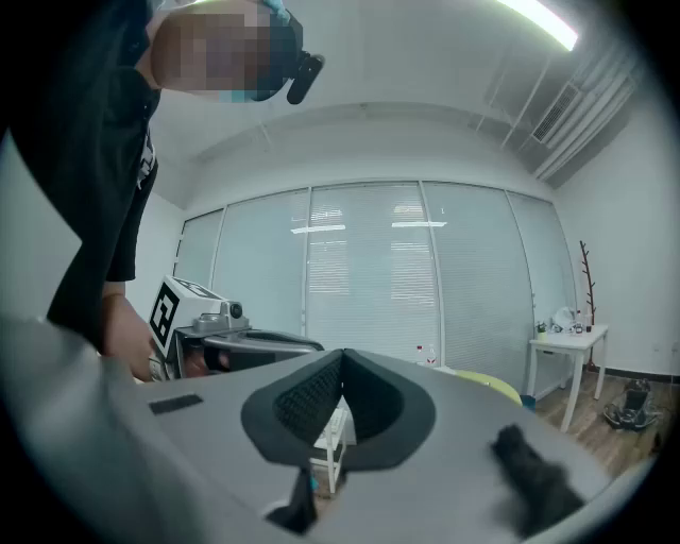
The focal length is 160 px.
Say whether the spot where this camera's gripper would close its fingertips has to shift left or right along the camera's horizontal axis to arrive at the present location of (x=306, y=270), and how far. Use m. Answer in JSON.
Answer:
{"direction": "left", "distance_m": 0.296}

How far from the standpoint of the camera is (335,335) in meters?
1.233

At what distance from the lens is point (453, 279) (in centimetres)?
120.2

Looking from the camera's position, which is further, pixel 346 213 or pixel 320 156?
pixel 320 156

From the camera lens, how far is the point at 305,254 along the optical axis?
4.559 ft

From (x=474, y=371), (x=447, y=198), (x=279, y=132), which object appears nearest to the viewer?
(x=474, y=371)

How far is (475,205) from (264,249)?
2.206 metres

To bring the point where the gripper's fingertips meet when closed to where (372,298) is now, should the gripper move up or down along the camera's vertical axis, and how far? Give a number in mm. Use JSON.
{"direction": "down", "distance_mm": 165}

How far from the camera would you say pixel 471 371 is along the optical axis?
1013 mm

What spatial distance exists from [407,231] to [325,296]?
914 mm

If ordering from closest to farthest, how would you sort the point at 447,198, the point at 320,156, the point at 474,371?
the point at 474,371, the point at 447,198, the point at 320,156

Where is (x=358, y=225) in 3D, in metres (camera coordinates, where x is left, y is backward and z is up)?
(-0.153, -1.399, 0.405)

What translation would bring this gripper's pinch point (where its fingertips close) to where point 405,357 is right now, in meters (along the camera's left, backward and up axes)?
(-0.512, -1.022, -0.635)

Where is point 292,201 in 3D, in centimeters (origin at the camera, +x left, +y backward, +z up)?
(50.6, -154.3, 72.2)

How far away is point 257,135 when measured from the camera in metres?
1.671

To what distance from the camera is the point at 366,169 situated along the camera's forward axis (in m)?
1.520

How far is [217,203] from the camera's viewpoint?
1.725 m

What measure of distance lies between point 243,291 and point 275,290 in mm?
362

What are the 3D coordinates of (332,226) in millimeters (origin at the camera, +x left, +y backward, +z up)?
(87, -1427, 402)

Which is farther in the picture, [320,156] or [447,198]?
[320,156]

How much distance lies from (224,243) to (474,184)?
9.421 feet

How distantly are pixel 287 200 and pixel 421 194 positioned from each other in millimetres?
1364

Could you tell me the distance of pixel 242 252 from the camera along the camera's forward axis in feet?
4.909

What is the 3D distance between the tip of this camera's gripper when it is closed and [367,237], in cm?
132.6

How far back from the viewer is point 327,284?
132.4cm

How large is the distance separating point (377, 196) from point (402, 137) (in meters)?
1.028

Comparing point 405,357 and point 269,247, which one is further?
point 269,247
